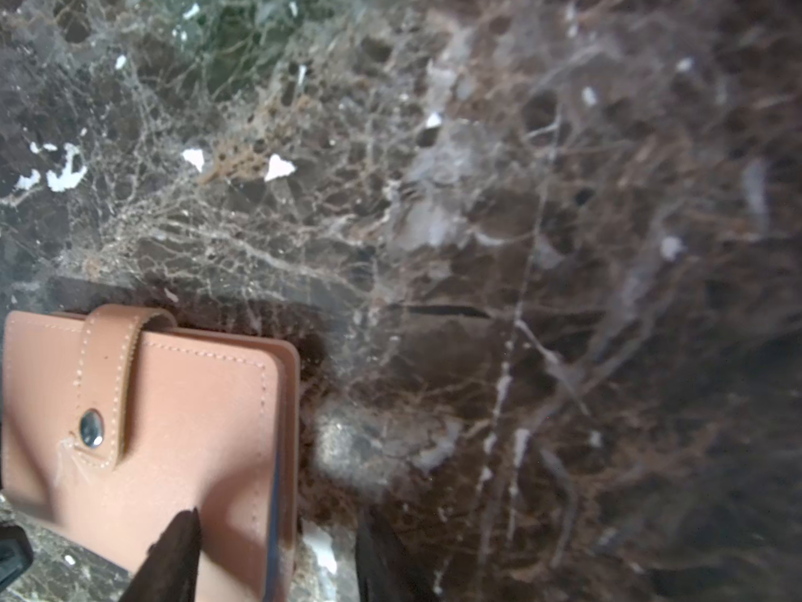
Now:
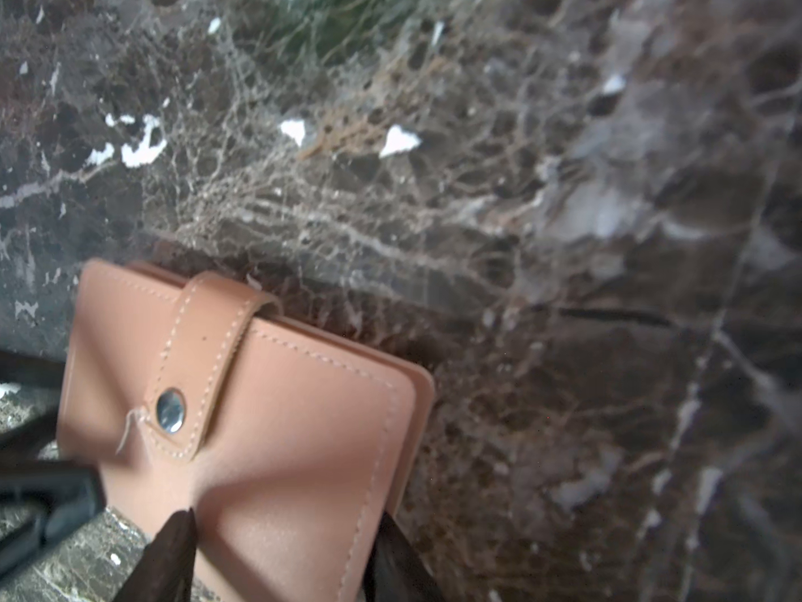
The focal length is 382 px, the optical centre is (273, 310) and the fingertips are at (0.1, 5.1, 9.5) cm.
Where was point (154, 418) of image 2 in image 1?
[79, 440]
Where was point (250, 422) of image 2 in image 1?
[159, 423]
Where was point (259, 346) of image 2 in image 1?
[154, 355]
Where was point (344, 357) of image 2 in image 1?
[224, 350]
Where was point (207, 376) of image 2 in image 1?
[114, 387]
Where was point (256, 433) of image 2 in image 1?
[165, 432]
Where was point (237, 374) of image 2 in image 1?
[141, 382]
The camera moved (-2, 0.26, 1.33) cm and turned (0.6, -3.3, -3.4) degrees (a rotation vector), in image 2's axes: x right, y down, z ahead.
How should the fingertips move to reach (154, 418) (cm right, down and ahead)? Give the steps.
In image 1: (79, 440)
Lens distortion: small
Without the rotation = (79, 440) rotated by (-0.6, 3.3, 3.4) degrees = (98, 430)
Parallax in x = 98 - 154 = -56 px
Pixels from centre = 98 - 273 = -175 px
Depth = (focal length * move right - pixels from centre * move ahead) / parallax = (382 * (-2) - (-175) * 1.33) / (-56) = (-764 - (-232.75)) / (-56) = -531.25 / (-56) = 9.5 cm
Right of the camera ~ -2.9 cm
Down from the camera ~ 2.5 cm
From the fingertips = (right, down, depth) - fingertips = (-2.9, 2.5, 9.5) - (0.1, 5.1, 9.5) = (-3.0, -2.6, 0.0) cm
Between the fingers? no
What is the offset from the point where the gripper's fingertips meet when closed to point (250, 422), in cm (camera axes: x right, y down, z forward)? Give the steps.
In image 1: (159, 423)
Lens distortion: small
Without the rotation = (159, 423) rotated by (-0.6, 3.3, 3.4) degrees = (176, 419)
Parallax in x = 176 - 250 = -74 px
Pixels from centre = 176 - 273 = -97 px
Depth = (focal length * move right - pixels from centre * move ahead) / parallax = (382 * (-2) - (-97) * 1.33) / (-74) = (-764 - (-129.01)) / (-74) = -634.99 / (-74) = 8.6 cm
Right of the camera ~ -0.5 cm
Down from the camera ~ 2.3 cm
From the fingertips = (right, down, depth) - fingertips = (-0.5, 2.3, 8.6) - (0.1, 5.1, 9.5) = (-0.6, -2.8, -0.9) cm
Between the fingers? no
